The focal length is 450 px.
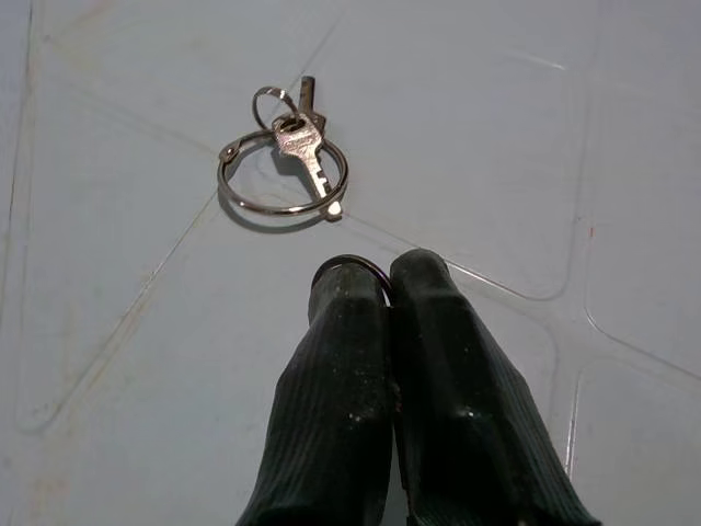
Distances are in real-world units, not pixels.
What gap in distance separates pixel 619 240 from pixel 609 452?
0.208 ft

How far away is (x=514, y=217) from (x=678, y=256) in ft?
0.16

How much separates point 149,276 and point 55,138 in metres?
0.07

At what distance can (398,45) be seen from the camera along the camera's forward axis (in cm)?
18.4

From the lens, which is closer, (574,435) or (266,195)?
(574,435)

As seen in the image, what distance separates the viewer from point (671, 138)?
0.16 meters

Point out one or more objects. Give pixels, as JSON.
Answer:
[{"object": "key ring", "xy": [284, 167]}]

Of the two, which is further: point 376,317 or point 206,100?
point 206,100

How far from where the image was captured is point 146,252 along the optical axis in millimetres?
126

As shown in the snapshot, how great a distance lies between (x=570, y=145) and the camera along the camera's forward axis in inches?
6.04

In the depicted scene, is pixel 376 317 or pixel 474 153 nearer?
pixel 376 317

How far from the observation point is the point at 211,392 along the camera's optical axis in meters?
0.10

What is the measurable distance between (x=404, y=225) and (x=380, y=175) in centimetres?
2.1

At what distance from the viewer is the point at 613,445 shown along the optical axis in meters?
0.10

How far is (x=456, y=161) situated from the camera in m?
0.15

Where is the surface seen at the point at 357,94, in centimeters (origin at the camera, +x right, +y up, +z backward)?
(0.4, 6.1, -16.5)

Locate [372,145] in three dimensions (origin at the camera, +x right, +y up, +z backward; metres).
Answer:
(0.008, 0.038, -0.150)

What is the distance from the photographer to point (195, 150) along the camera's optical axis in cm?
14.9
